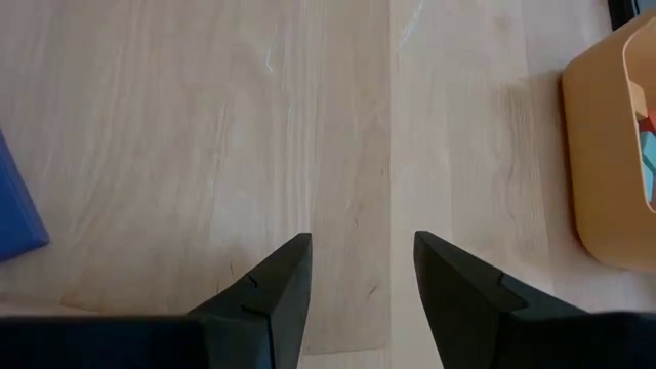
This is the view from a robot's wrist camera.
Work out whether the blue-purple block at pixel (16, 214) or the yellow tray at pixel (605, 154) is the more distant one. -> the yellow tray
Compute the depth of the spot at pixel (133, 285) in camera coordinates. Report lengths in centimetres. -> 12.7 cm
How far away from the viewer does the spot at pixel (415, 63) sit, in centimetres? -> 21.9 cm
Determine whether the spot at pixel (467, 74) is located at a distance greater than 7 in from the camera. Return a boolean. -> true
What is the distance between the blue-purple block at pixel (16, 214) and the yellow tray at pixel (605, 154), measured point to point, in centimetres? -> 33.4 cm
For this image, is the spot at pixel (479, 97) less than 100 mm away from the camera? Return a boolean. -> false
